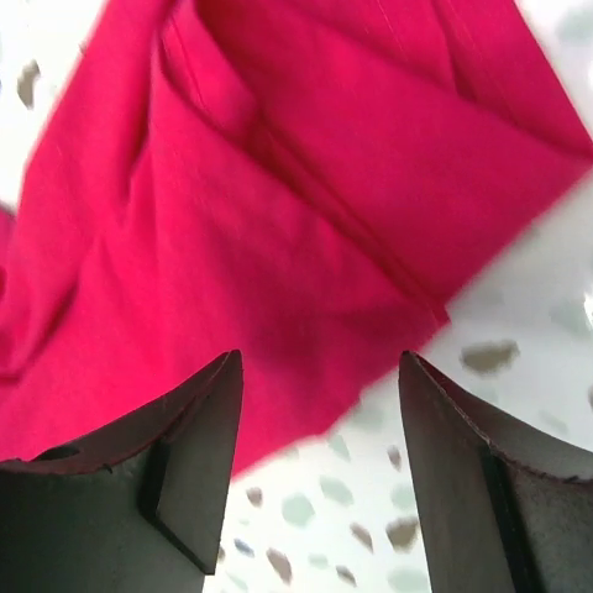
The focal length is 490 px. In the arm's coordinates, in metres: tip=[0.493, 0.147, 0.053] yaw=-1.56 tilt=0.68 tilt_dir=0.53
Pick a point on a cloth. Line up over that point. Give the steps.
Cloth: at (273, 179)
Spot straight below the gripper: (342, 339)
Error right in the picture ≈ -0.018 m
Error up in the picture ≈ 0.054 m
Picture right, in the arm's axes = (cos(yaw), sin(yaw)) = (cos(-1.56), sin(-1.56)) = (0.011, -1.000)
Picture up, in the arm's axes = (-sin(yaw), cos(yaw)) = (1.000, 0.011)
Move = error right · picture right + error up · picture up = -0.018 · (0.011, -1.000) + 0.054 · (1.000, 0.011) = (0.054, 0.019) m
Target = tip + move = (0.493, 0.147) + (0.054, 0.019) = (0.547, 0.166) m
Length of the move = √(0.054² + 0.019²) = 0.057 m
Lined up before moving (within 0.02 m)? 0.057 ≥ 0.02, so no
